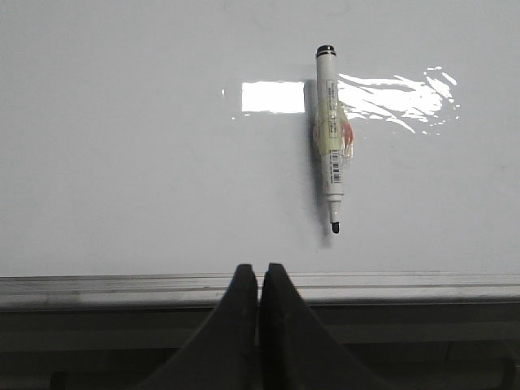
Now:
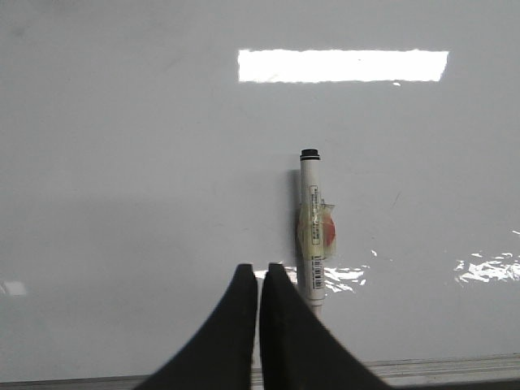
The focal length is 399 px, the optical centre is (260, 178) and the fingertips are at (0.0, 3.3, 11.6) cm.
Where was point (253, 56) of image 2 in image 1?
out of view
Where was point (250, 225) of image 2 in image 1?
[263, 129]
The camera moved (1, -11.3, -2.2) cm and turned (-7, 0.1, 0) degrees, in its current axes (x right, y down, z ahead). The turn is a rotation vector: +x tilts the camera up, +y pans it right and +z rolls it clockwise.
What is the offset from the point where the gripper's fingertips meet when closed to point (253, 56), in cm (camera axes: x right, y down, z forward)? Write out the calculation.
Match in image 1: out of view, so can't triangulate
Depth ≈ 34.1 cm
Right of the camera = (x - centre x) · depth / focal length = (253 - 260) · 34.1 / 399 = -0.6 cm
Down from the camera = (y - centre y) · depth / focal length = (56 - 178) · 34.1 / 399 = -10.4 cm
Offset = (right, down, depth) - fingertips = (-0.6, -10.4, 34.1) - (0.0, 3.3, 11.6) = (-0.6, -13.7, 22.5) cm
Would closing now pinch that exact spot? no
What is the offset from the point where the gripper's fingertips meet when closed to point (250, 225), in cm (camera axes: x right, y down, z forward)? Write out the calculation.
Match in image 1: (263, 129)
Lens distortion: small
Without the rotation = (263, 129) rotated by (7, -0.1, 0) degrees = (262, 79)
Disparity in y = 79 - 225 = -146 px
Pixels from centre = 79 - 178 = -99 px
Depth = (focal length · move down - pixels from centre · move ahead) / disparity = (399 · (-11.3) - (-99) · (-2.2)) / (-146) = (-4508.7 - 217.8) / (-146) = -4726.5 / (-146) = 32.4 cm
Right of the camera = (x - centre x) · depth / focal length = (250 - 260) · 32.4 / 399 = -0.8 cm
Down from the camera = (y - centre y) · depth / focal length = (225 - 178) · 32.4 / 399 = 3.8 cm
Offset = (right, down, depth) - fingertips = (-0.8, 3.8, 32.4) - (0.0, 3.3, 11.6) = (-0.8, 0.5, 20.8) cm
Would closing now pinch that exact spot? no
